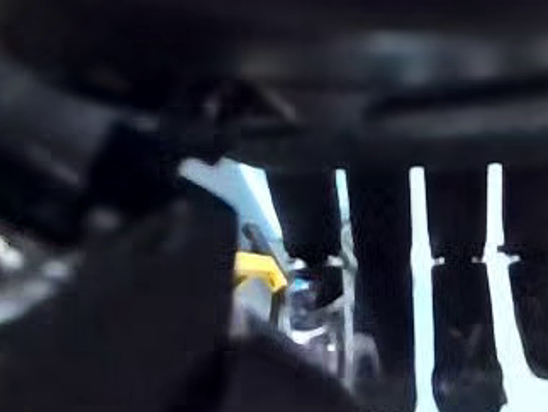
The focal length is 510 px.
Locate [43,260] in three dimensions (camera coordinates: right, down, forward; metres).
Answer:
(-0.022, 0.006, 0.055)

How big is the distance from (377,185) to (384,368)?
0.139ft

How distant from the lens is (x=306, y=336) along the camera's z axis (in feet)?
0.365

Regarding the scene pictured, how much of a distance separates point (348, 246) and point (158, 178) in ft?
0.222

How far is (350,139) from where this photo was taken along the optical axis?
66 mm

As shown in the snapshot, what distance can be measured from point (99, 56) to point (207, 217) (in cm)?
2.1

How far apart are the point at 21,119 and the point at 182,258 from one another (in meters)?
0.022

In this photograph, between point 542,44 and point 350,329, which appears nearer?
point 542,44

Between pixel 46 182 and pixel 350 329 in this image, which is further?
pixel 350 329

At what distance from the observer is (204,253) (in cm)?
6.6

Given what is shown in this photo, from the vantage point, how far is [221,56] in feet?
0.179

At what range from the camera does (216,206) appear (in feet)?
0.225

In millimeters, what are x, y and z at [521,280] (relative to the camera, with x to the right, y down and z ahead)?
(61, 18, 117)

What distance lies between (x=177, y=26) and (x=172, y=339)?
3.4 cm

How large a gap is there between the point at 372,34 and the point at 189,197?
0.029m

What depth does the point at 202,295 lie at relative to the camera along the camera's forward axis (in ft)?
0.214

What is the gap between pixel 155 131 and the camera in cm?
6.4

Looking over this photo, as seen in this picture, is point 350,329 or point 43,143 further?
point 350,329

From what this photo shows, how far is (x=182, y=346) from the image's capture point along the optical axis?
0.209ft

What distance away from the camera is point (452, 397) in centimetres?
11.8

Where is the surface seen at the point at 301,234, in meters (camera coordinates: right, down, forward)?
(0.007, 0.007, 0.118)
